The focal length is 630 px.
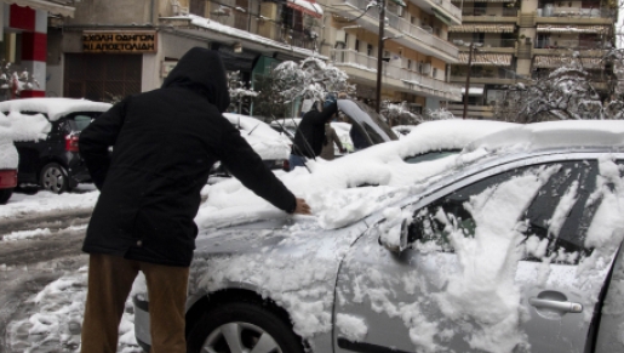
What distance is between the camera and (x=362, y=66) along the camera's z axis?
34953 mm

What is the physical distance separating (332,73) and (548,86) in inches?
404

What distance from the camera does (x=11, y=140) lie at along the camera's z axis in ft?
31.0

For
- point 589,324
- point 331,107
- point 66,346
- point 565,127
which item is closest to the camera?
point 589,324

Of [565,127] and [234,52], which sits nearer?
[565,127]

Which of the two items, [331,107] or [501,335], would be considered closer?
[501,335]

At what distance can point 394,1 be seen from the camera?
37930mm

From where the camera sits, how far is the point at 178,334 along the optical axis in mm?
2974

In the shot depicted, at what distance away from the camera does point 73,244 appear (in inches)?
291

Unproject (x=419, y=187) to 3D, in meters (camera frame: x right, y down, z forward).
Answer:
(0.55, 0.05, 3.17)

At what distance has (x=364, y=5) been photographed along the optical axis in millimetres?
35132

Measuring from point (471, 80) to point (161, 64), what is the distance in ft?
147

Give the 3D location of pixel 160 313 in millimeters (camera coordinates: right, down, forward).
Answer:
(-687, 623, 2927)

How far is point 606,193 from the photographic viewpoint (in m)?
2.64

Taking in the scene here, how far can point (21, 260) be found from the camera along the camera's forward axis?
6.57 meters

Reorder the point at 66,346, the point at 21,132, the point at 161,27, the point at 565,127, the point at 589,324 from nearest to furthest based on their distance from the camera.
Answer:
the point at 589,324 < the point at 565,127 < the point at 66,346 < the point at 21,132 < the point at 161,27

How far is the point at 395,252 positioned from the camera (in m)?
2.81

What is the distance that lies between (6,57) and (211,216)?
17454 millimetres

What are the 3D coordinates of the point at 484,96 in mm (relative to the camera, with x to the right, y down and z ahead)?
(16737, -7779, 60094)

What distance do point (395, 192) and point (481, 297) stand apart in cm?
92

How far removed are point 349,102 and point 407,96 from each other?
39.7 meters

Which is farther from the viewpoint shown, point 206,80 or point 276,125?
point 276,125

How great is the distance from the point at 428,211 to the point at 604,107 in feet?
79.6
